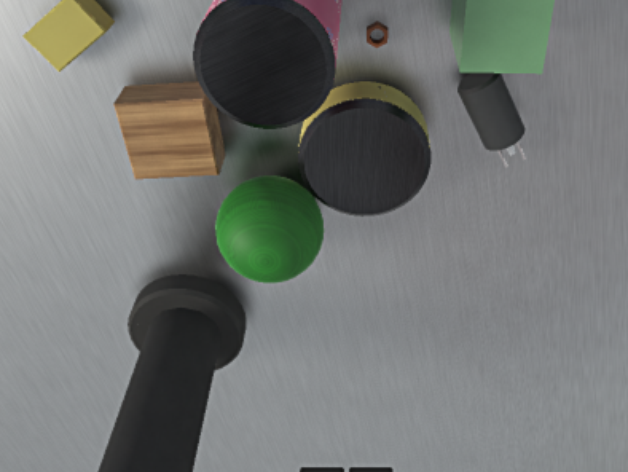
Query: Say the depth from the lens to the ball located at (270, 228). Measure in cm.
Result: 46.5
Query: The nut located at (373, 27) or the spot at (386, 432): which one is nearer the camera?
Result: nut located at (373, 27)
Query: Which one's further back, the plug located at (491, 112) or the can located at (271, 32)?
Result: plug
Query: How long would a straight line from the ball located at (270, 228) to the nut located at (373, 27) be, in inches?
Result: 5.4
